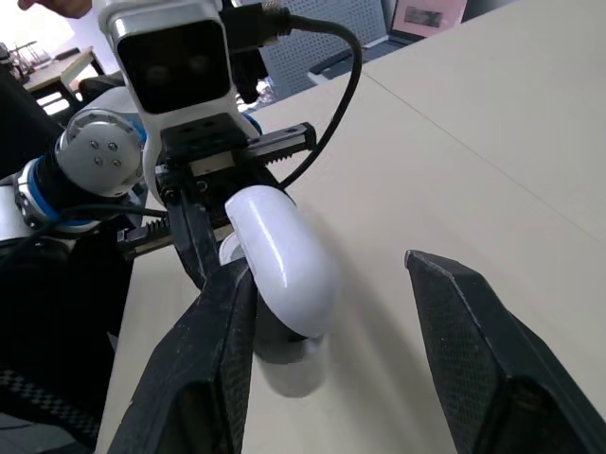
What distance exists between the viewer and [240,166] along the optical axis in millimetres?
175

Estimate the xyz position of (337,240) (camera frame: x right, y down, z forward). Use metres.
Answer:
(0.032, 0.012, 0.350)

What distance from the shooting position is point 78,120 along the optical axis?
23.8 cm

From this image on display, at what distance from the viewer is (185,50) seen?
0.141 m

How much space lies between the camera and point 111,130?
0.773 ft

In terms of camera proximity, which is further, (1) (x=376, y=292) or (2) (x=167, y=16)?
(1) (x=376, y=292)

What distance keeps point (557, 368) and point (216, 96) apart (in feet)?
0.501

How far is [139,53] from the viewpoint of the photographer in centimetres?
13.7

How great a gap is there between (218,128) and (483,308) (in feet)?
0.454

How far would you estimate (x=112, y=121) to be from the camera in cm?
23.5

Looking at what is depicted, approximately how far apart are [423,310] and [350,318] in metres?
0.192

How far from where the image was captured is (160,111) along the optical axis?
0.157 meters

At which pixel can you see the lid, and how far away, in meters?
[282,254], 0.083 meters

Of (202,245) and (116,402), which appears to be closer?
(202,245)

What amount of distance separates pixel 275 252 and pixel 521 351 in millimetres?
51

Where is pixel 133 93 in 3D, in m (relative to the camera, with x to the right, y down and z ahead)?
(-0.069, -0.055, 0.148)

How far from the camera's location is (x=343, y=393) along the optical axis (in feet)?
0.770

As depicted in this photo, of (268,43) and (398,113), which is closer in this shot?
(268,43)
